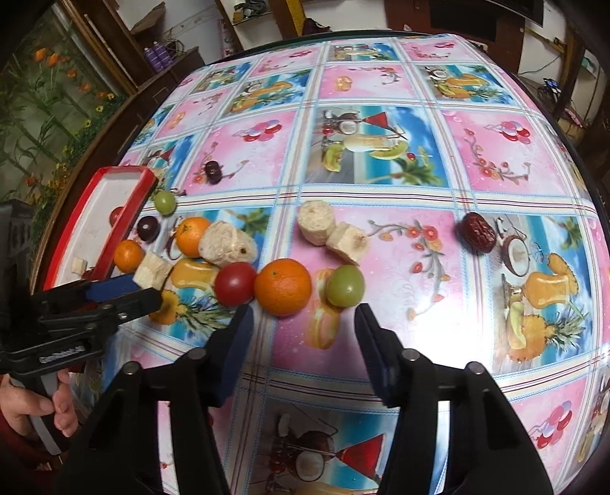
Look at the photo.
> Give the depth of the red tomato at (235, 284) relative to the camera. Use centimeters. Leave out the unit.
14.2
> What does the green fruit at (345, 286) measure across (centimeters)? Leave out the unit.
2.3
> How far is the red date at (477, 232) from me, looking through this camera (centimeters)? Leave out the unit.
12.4
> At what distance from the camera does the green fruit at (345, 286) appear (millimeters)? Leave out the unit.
130
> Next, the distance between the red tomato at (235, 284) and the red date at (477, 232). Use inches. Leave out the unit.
6.4
